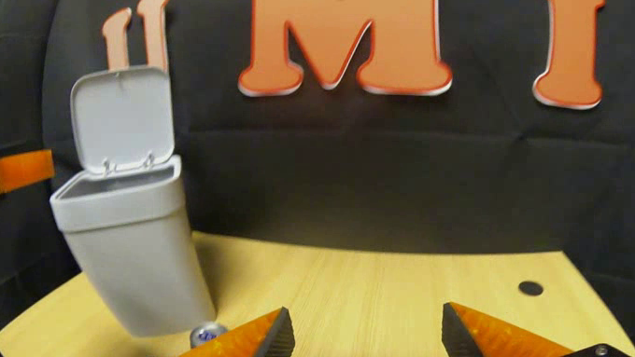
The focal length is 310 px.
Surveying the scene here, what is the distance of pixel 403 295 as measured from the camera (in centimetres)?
51.4

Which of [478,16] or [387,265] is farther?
[387,265]

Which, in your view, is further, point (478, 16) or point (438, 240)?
point (438, 240)

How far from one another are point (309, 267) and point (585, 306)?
0.603 metres

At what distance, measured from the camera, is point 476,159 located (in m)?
0.543

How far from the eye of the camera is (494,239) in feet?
1.973

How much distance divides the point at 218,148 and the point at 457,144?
1.638ft

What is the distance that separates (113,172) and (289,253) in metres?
0.453

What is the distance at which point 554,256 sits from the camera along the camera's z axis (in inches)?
22.11

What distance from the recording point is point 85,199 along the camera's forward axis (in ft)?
1.103

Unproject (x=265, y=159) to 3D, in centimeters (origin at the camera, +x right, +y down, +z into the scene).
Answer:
(-11.0, -4.6, 64.7)

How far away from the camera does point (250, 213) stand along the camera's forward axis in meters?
0.717

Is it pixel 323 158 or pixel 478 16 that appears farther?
pixel 323 158

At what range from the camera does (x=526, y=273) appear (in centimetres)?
52.4

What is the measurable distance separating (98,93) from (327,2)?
0.481m

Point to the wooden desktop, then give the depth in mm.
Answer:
(391, 281), 566 mm

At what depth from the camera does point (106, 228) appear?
369 mm

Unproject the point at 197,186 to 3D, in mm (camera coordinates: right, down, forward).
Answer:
(-296, 19, 720)
